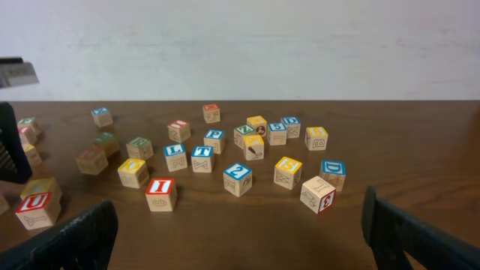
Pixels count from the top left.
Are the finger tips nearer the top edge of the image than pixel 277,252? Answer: yes
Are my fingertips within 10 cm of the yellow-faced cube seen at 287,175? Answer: no
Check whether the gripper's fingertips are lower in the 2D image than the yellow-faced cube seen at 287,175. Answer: yes
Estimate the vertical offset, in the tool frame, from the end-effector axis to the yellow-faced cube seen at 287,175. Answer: 12.2 cm down
